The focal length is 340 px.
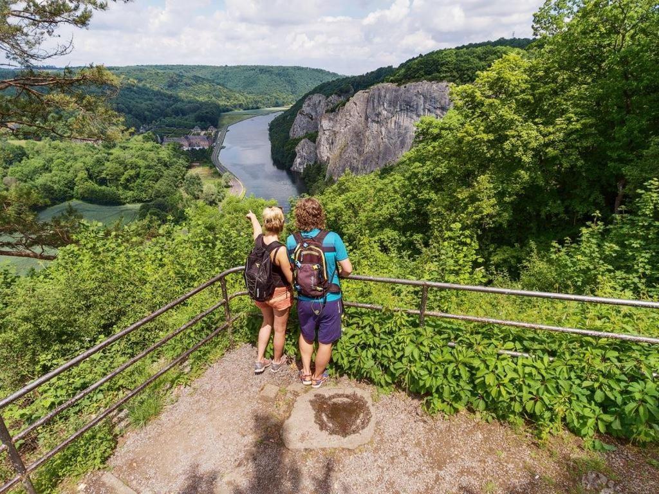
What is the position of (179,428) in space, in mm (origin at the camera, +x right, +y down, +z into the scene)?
(-1465, 1773, 3303)

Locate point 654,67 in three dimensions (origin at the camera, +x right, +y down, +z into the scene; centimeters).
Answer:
(931, -516, 971)

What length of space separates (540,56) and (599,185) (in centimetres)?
578

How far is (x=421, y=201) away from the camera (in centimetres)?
1712

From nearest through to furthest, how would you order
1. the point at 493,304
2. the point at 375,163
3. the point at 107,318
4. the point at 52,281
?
the point at 493,304 < the point at 107,318 < the point at 52,281 < the point at 375,163

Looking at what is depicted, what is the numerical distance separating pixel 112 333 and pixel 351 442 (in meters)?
4.64

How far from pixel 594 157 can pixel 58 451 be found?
15.5m

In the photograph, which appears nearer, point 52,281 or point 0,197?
point 52,281

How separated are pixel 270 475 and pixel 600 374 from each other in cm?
285

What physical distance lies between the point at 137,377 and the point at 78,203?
82853mm

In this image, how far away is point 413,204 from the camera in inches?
679

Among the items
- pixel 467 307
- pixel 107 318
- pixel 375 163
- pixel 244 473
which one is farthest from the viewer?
pixel 375 163

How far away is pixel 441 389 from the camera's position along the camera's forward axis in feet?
10.5

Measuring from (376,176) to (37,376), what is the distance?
90.8ft

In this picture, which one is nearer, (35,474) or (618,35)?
(35,474)

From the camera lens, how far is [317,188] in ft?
254

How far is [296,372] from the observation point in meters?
3.83

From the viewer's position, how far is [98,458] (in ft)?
9.78

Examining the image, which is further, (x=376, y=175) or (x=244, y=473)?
(x=376, y=175)

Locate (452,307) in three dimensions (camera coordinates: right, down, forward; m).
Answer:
(1.39, 0.68, 3.83)

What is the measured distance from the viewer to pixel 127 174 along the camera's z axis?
7875 centimetres

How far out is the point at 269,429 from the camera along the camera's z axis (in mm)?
3205

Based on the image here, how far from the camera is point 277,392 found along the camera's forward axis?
11.8 ft
